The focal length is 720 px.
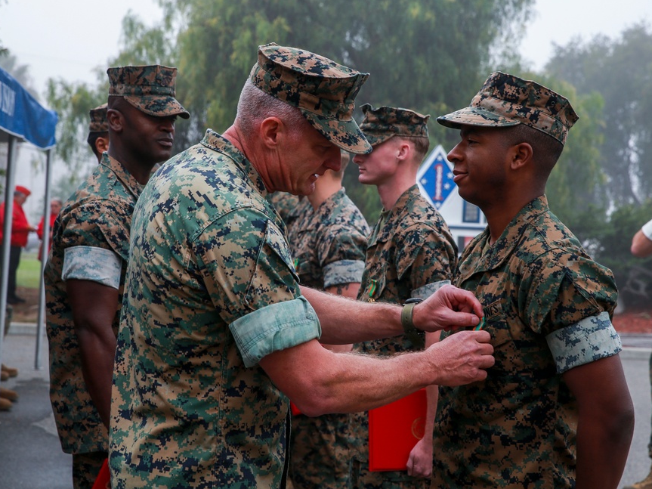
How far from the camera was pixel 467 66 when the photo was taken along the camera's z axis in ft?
64.8

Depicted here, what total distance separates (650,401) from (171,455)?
785 centimetres

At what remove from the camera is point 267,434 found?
2.07 metres

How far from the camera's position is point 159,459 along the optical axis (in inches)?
76.5

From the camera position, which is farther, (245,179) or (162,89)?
(162,89)

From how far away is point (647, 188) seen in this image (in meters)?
41.8

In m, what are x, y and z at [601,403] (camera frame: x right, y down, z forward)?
(0.81, 0.47, 2.12)

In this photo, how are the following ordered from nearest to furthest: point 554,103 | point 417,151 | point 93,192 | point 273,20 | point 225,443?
point 225,443, point 554,103, point 93,192, point 417,151, point 273,20

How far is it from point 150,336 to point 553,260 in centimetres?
120

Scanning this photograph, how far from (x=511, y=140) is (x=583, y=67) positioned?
163 ft

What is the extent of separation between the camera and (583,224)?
20.7m

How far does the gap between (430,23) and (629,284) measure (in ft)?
28.8

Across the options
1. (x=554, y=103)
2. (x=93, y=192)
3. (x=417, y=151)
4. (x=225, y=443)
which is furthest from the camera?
(x=417, y=151)

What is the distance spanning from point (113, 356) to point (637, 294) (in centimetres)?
1848

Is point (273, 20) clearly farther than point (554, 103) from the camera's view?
Yes

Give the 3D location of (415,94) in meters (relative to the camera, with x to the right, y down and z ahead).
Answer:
(2.45, -4.07, 19.69)

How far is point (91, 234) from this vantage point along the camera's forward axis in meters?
3.00

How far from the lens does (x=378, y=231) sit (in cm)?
381

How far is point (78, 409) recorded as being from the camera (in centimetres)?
322

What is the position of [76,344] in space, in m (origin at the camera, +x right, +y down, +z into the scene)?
(-1.11, 0.44, 3.23)

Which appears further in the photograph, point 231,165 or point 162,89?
point 162,89

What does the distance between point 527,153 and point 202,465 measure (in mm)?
1450

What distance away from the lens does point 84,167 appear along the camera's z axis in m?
29.2
